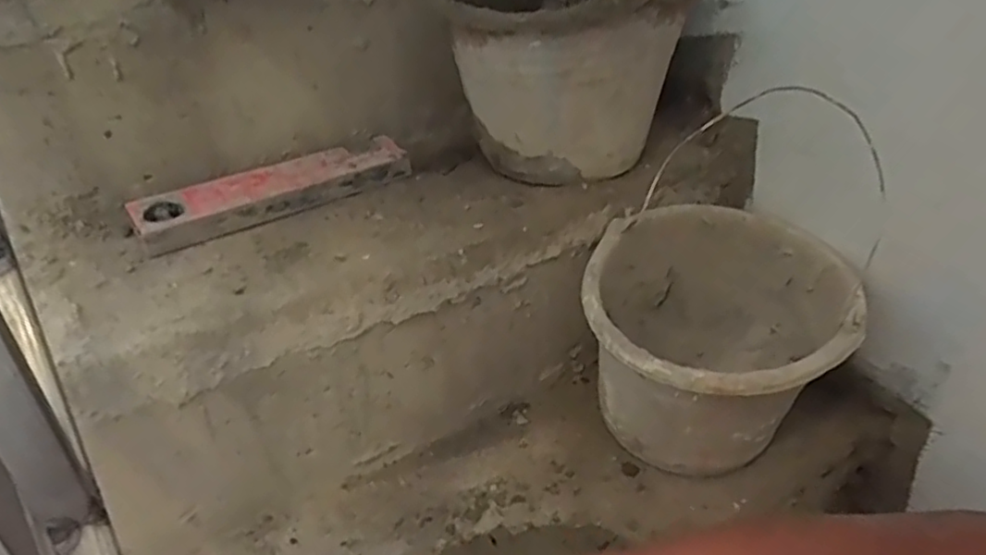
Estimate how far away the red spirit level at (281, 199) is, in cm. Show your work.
Edges: (135, 230), (406, 154)
Actual size ≈ 29.1 cm
Size in pixels = √((406 − 135)² + (230 − 154)²) = 281 px
Focal length ≈ 660 px
Depth = focal length × actual size / size in pixels = 660 × 29.1 / 281 = 68.3 cm
